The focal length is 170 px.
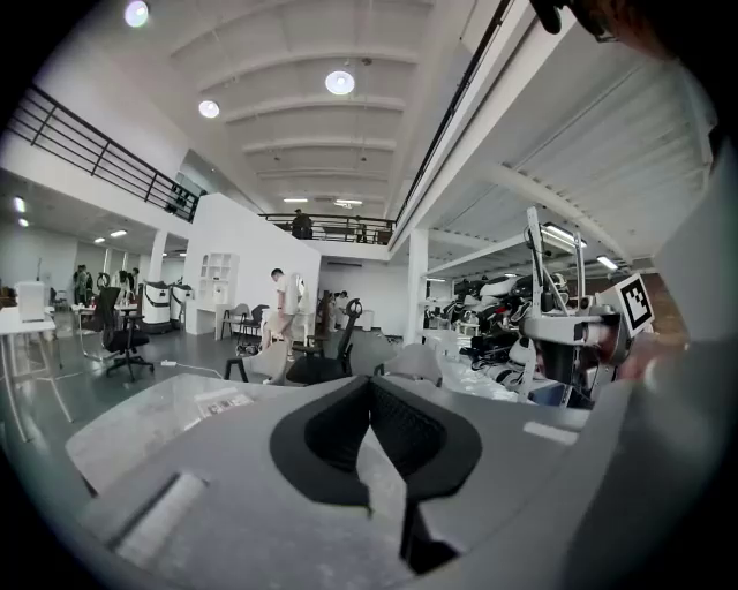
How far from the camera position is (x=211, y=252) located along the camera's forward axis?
3.385 metres

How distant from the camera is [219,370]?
189.5 cm

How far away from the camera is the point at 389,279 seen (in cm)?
589.2

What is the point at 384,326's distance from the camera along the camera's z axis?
572.8cm

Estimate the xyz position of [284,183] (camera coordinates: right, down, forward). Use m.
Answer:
(-3.867, -5.002, 6.860)

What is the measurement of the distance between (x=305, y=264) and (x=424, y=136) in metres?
4.383

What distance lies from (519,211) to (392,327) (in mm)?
4727

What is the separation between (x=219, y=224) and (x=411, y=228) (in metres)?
4.680

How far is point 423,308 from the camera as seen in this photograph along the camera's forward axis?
2.773 metres

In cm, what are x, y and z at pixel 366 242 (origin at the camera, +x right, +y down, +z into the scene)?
(-5.9, -162.0, 561.0)

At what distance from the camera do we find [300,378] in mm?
1396

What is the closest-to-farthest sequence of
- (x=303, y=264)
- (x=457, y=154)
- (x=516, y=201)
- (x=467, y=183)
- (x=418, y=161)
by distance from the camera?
(x=457, y=154), (x=467, y=183), (x=516, y=201), (x=303, y=264), (x=418, y=161)

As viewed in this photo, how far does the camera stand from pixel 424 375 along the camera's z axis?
4.179 ft

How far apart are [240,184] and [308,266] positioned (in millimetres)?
5237

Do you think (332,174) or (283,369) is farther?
(332,174)

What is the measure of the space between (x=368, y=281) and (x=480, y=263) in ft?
14.513

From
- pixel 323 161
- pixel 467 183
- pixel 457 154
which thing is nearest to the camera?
pixel 457 154

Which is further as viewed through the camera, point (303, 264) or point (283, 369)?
point (303, 264)

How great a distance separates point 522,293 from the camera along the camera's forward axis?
0.848 meters

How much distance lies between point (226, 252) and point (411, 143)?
17.830 feet

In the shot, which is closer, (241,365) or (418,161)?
(241,365)

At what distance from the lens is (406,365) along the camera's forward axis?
1404 mm

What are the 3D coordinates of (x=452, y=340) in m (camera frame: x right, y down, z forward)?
(1.007, 0.584, 1.913)
